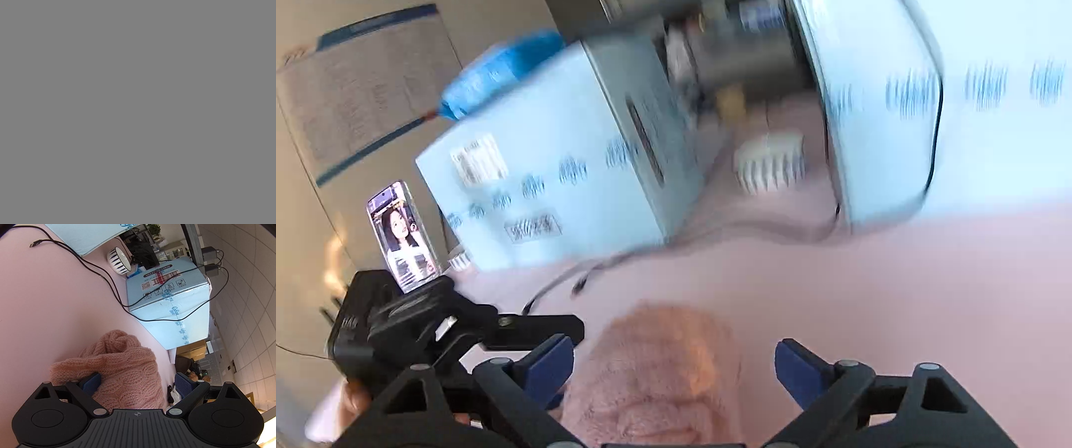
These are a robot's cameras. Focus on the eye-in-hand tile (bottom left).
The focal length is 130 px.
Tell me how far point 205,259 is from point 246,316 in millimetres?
3205

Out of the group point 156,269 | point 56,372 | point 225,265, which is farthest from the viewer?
point 225,265

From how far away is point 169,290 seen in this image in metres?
0.357

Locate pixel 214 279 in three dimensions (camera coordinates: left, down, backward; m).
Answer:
(-2.451, -2.047, -3.244)

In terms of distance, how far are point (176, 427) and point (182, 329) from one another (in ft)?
1.739

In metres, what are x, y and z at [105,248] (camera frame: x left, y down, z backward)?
(0.120, -0.346, -0.367)

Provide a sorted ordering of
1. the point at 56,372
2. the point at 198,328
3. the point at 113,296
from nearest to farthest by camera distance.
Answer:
the point at 56,372
the point at 113,296
the point at 198,328

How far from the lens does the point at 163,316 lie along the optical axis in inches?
17.49

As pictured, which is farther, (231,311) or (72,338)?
(231,311)

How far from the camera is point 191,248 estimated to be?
0.294 metres

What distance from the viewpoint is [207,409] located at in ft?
0.188

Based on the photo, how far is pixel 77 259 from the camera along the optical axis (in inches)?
8.47

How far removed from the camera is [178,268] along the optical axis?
1.201 ft

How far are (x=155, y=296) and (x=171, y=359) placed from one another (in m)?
0.541

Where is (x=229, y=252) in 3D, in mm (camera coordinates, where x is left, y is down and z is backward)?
(-2084, -2081, -1799)

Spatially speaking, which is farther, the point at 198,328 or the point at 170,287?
the point at 198,328

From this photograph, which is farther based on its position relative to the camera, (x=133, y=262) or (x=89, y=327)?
(x=133, y=262)

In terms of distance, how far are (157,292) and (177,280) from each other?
0.074 m

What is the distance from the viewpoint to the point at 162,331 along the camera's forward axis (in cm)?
54.0

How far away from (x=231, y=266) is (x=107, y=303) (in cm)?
336.0

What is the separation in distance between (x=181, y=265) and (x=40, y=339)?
17.53 inches

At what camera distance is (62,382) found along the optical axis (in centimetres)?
10.1

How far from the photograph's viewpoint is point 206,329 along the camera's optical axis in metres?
0.564
